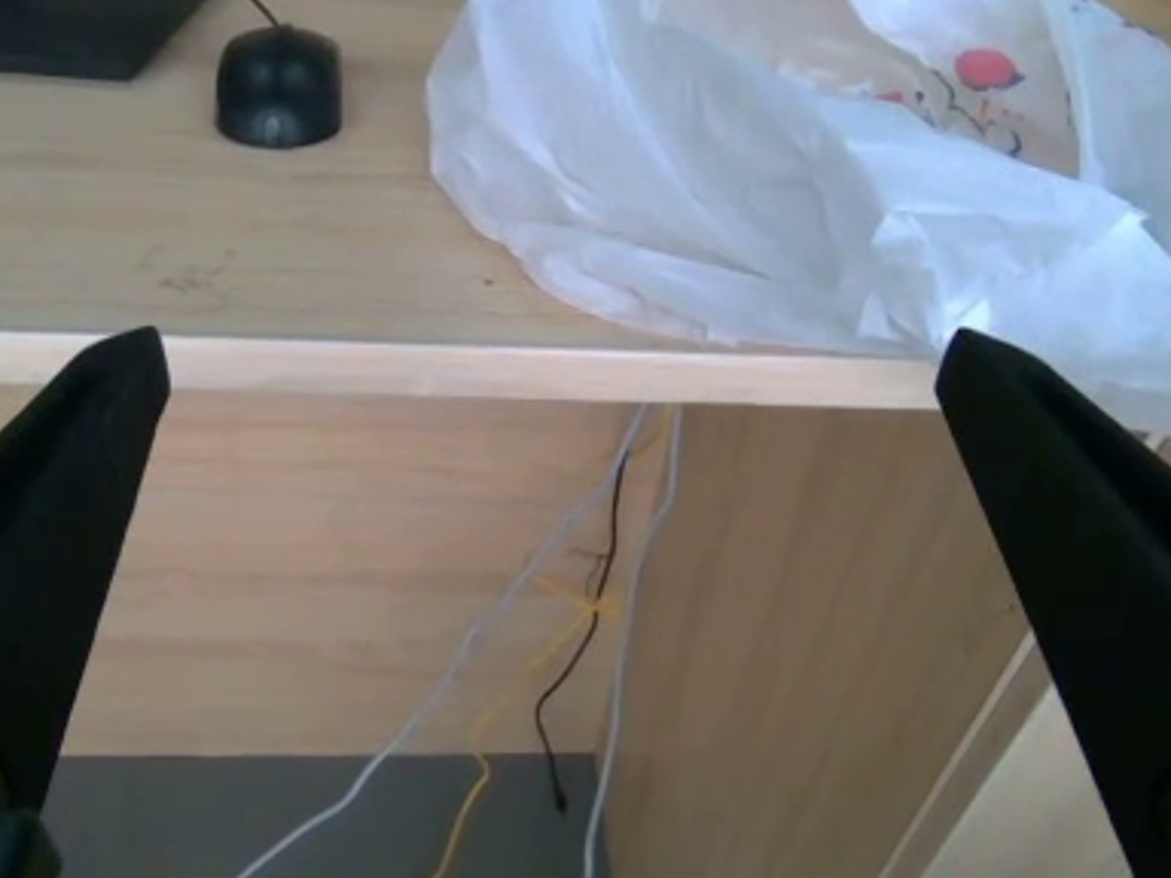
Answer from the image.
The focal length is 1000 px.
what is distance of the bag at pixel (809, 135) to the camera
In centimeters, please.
Around 23.9 cm
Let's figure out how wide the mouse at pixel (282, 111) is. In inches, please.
Around 2.0 in
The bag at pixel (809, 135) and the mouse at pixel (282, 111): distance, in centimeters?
Around 23.7 cm
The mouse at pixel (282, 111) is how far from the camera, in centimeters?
Around 40.4 cm
